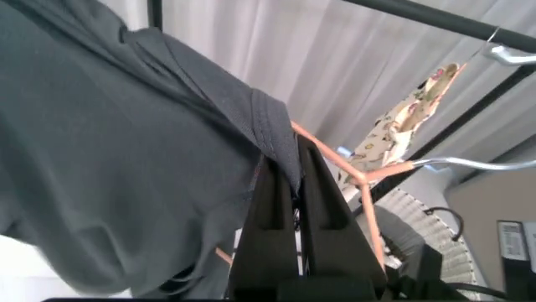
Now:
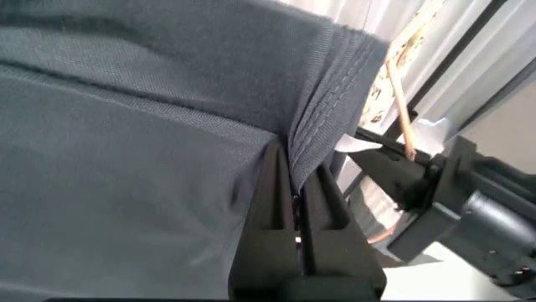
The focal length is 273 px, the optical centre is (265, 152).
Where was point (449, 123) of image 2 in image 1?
[452, 174]
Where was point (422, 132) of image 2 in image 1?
[425, 178]
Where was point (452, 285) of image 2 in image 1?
out of view
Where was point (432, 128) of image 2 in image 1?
[436, 176]
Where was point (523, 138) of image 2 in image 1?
[523, 203]
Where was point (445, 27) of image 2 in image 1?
[462, 80]
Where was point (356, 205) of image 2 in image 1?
hidden
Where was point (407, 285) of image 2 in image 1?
out of view
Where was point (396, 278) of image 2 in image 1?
out of view
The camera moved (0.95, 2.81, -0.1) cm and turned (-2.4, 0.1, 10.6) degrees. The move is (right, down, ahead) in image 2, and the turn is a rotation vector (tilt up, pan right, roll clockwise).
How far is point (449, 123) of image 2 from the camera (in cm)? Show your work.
Same point in image 1: (452, 174)
Lens distortion: small
Without the rotation = (452, 174) rotated by (2.4, -0.1, -10.6) degrees = (451, 128)
Disparity in y = 128 − 123 = 5 px, too small to triangulate
Depth ≈ 185.4 cm
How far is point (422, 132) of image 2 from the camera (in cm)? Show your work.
Same point in image 1: (425, 178)
Lens distortion: small
Without the rotation = (425, 178) rotated by (2.4, -0.1, -10.6) degrees = (425, 137)
Disparity in y = 137 − 132 = 5 px, too small to triangulate
Depth ≈ 186.5 cm
